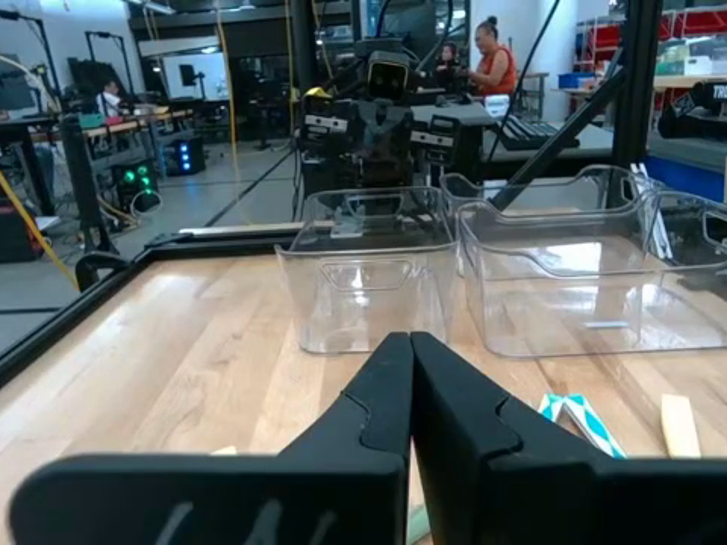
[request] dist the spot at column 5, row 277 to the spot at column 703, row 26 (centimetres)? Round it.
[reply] 573 centimeters.
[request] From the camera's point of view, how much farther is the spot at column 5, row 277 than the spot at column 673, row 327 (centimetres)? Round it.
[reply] 283 centimeters.
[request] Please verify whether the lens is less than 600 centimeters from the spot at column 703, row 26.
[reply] Yes.
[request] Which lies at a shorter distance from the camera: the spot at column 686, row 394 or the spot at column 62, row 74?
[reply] The spot at column 686, row 394.
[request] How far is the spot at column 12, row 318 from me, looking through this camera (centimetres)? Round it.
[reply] 261 centimeters.
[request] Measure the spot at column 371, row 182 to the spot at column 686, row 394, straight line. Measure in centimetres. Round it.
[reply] 37 centimeters.
